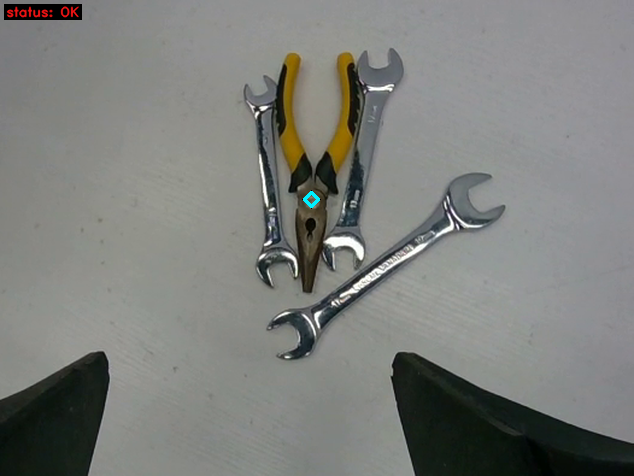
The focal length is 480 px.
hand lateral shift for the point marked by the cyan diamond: right 42 mm
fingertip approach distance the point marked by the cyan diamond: 176 mm
